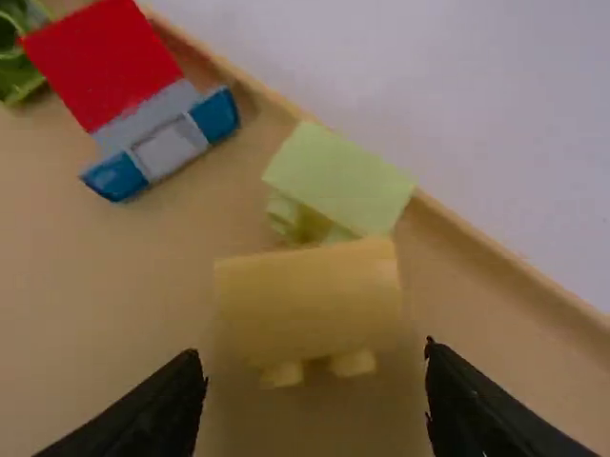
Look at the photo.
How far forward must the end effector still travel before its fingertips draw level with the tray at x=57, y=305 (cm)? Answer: Close to 1.8 cm.
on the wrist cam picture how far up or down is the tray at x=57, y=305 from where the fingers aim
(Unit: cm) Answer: Shift 0.6 cm up to line up.
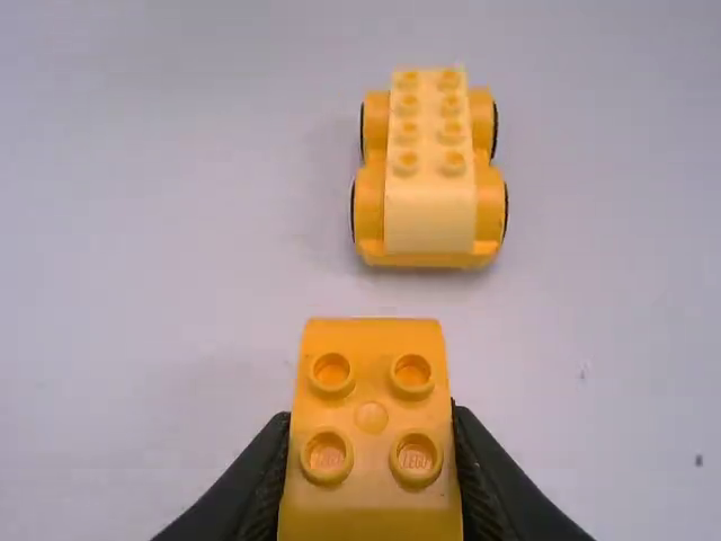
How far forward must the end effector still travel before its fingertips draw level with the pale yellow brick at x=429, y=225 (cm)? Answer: Close to 7.6 cm.
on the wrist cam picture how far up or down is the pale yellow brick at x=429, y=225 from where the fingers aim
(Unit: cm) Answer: Shift 2.0 cm up to line up.
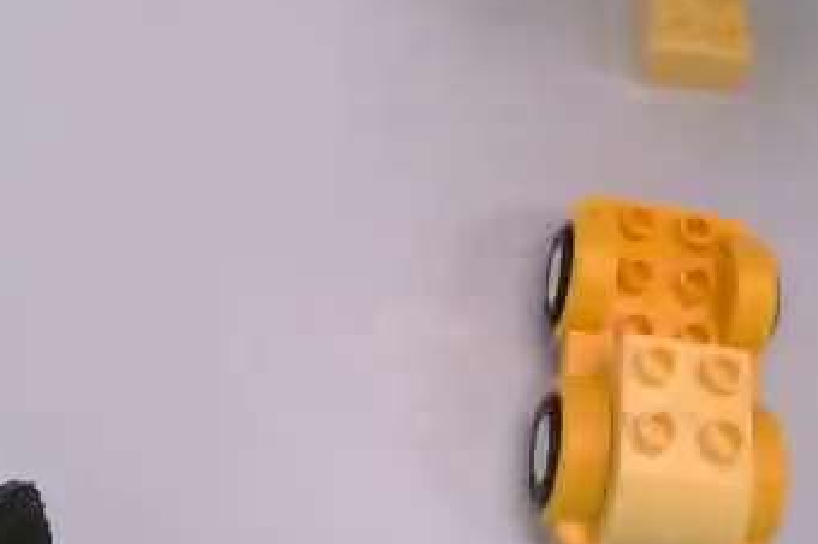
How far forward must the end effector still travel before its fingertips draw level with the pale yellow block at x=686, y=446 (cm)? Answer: Close to 9.8 cm.
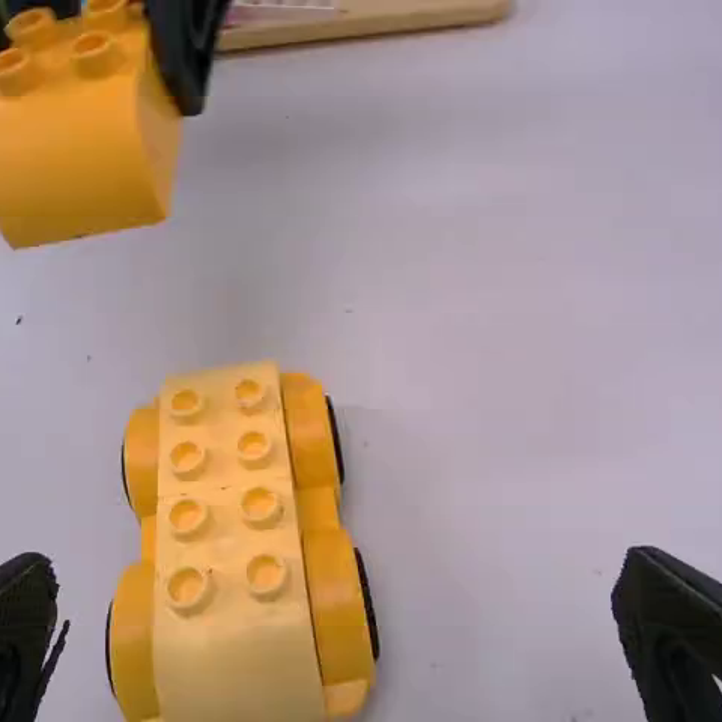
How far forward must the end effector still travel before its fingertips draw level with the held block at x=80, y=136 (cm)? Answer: Close to 4.0 cm.
